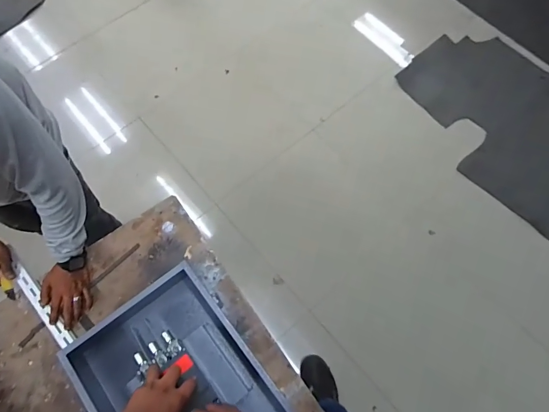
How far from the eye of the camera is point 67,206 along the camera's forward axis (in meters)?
0.733

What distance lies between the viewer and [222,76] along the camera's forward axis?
6.276 feet

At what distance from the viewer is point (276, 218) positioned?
2.202 meters

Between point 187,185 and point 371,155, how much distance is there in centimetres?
100.0

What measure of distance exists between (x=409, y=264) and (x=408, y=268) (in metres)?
0.036

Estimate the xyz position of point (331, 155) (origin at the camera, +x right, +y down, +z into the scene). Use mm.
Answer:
(311, -280, 2119)

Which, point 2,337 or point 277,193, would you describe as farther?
point 277,193

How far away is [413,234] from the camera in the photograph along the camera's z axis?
2143 mm

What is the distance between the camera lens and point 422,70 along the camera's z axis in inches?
83.00

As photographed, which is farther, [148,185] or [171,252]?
[148,185]

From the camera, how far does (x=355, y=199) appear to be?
2191mm

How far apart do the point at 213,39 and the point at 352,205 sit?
1.164 metres

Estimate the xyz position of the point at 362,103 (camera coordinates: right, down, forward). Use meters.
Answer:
(0.450, -0.533, 2.010)

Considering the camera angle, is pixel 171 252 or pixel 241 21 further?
pixel 241 21

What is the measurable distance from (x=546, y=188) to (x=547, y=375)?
85.5 cm

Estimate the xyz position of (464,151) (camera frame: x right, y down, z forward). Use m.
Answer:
(0.906, -0.263, 1.904)

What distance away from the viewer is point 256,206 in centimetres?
216.3

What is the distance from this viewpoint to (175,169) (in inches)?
76.10

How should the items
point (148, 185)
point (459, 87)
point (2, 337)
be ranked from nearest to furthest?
point (2, 337) → point (148, 185) → point (459, 87)

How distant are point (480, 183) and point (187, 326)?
1794 mm

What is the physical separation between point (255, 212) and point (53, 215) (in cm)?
148.4

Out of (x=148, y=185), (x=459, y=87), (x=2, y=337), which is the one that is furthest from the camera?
(x=459, y=87)

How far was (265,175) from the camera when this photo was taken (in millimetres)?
2141
